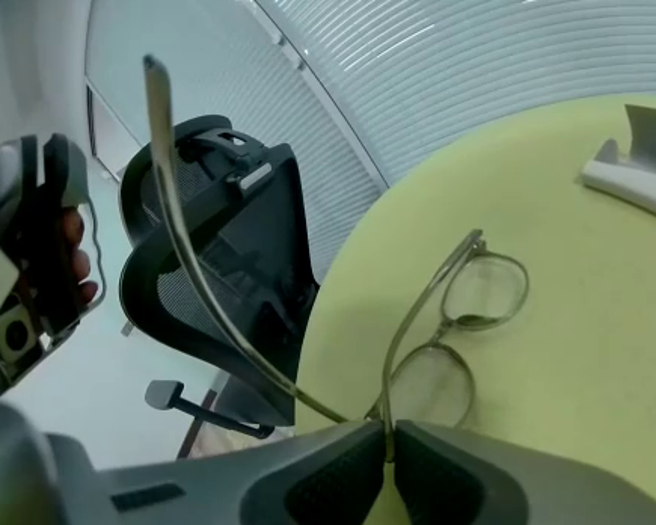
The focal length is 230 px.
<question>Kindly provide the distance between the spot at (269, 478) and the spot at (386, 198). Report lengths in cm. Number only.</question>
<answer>38.1</answer>
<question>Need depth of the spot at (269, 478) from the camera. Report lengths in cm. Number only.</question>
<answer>4.9</answer>
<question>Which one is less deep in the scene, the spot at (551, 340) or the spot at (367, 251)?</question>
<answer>spot at (551, 340)</answer>
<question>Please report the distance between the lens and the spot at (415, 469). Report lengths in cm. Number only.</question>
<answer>6.5</answer>
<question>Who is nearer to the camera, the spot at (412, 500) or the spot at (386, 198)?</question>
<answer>spot at (412, 500)</answer>
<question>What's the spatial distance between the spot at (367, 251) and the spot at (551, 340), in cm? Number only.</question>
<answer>21.0</answer>
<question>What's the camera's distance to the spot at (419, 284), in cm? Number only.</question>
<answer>16.3</answer>
